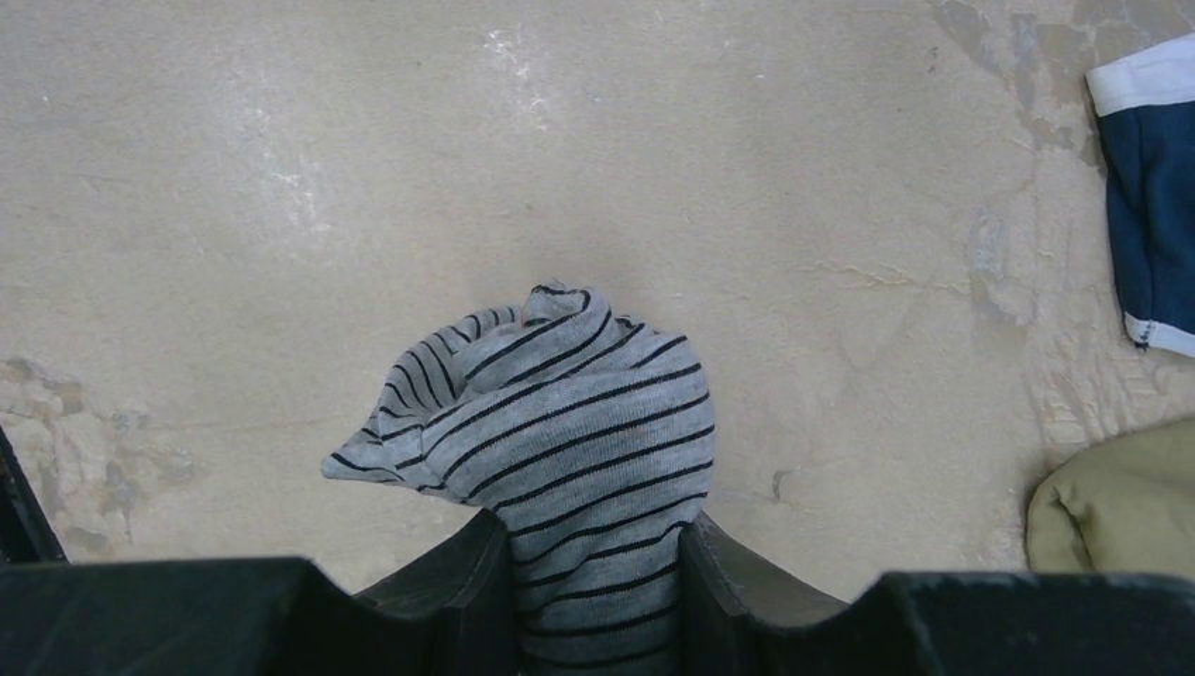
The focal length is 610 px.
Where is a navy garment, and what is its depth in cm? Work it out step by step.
Location: (1143, 88)
Endpoints: (1141, 52), (1141, 347)
Size in pixels = 347 - 52 = 295 px
Actual size ≈ 10.5 cm
Depth = focal length · actual size / size in pixels = 610 · 10.5 / 295 = 21.7 cm
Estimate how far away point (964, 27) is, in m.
0.21
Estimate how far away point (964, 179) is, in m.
0.22
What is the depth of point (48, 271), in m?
0.21
